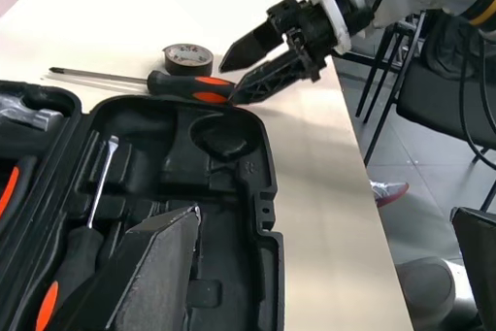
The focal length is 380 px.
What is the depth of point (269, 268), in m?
0.232
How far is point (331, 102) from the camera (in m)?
0.416
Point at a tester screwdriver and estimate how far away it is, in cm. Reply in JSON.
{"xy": [191, 87], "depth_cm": 35.9}
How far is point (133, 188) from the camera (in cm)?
25.5
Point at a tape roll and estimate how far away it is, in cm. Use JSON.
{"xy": [184, 58], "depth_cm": 38.4}
